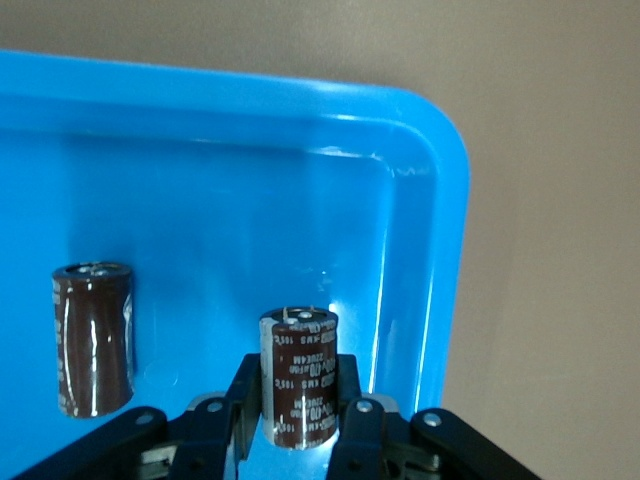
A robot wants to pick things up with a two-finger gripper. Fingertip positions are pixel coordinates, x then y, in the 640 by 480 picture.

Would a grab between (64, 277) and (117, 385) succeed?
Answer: No

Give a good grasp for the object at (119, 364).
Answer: [[50, 330], [159, 329]]

